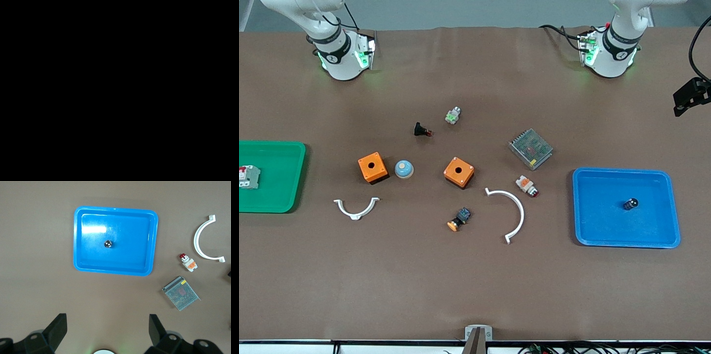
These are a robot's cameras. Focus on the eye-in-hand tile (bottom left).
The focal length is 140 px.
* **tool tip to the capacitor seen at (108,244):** 41.7 cm
